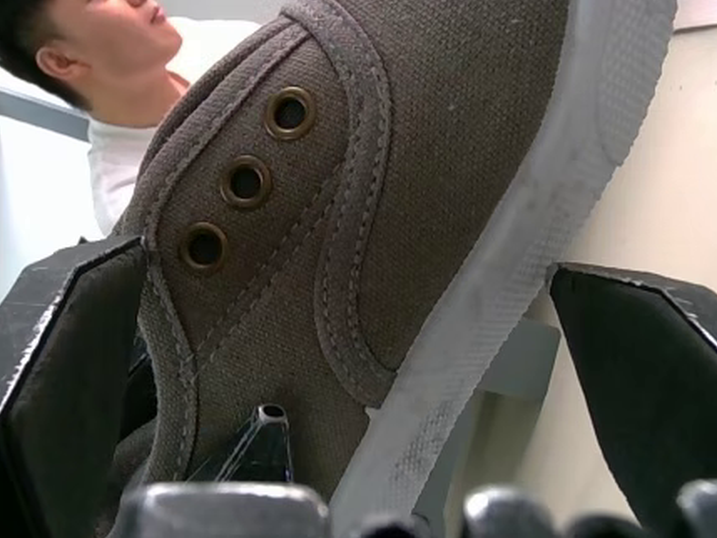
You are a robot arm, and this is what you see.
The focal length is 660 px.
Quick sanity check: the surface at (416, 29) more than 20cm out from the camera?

no

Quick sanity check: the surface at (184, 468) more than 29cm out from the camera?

no

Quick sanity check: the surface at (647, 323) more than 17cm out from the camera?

no

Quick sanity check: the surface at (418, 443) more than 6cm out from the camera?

yes

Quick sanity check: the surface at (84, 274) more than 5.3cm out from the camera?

yes

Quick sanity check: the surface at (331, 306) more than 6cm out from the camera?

yes

